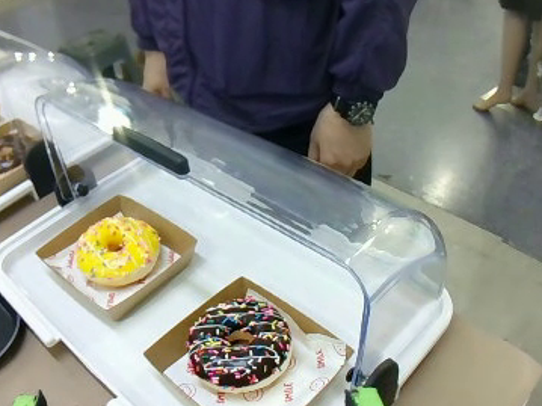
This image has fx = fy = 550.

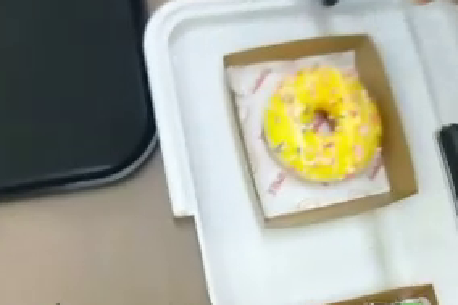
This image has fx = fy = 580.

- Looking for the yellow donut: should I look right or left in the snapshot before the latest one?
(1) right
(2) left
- (2)
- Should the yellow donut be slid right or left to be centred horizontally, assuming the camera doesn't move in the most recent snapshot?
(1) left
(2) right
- (1)
